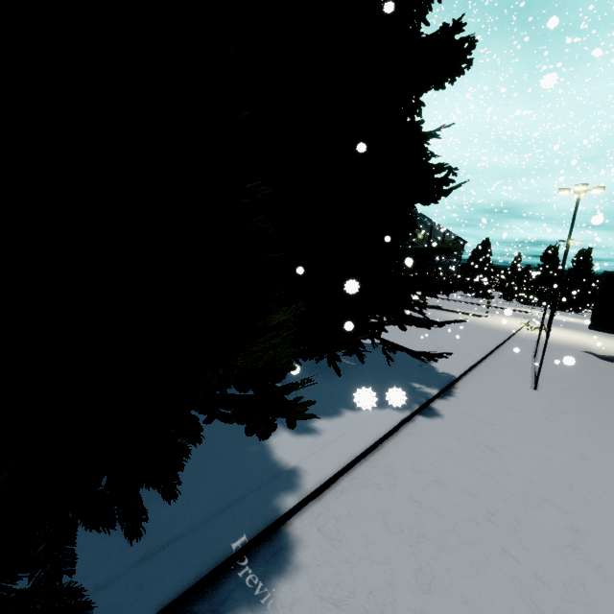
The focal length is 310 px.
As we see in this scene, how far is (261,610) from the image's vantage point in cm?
212

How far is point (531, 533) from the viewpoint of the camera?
313 centimetres

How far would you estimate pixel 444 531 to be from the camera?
3.02 meters

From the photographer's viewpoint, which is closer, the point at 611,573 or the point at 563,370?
the point at 611,573

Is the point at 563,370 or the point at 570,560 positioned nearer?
the point at 570,560

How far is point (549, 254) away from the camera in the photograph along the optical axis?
65438 mm

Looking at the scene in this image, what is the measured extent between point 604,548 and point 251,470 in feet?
12.2

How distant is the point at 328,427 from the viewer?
4402 millimetres

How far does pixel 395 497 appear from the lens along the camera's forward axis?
3393mm

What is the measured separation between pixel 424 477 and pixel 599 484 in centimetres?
270

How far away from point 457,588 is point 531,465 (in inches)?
109

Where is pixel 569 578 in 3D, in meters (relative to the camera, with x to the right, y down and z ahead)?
(2.31, 2.39, 2.70)

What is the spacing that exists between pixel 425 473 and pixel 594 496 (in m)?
2.26

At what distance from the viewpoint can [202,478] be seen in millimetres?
3100

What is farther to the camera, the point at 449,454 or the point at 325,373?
the point at 325,373

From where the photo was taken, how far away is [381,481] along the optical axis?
363 centimetres

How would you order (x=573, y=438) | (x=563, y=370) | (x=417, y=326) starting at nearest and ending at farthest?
1. (x=573, y=438)
2. (x=417, y=326)
3. (x=563, y=370)

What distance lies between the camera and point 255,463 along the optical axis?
3.41m

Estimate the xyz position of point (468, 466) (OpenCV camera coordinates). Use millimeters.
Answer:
(2184, 2158, 4148)

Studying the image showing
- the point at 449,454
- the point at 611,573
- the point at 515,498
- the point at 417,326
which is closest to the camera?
the point at 611,573

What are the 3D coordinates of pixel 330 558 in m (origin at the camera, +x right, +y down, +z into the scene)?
(0.20, 2.11, 2.57)

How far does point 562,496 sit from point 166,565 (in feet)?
14.7

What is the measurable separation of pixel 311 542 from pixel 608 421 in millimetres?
7736
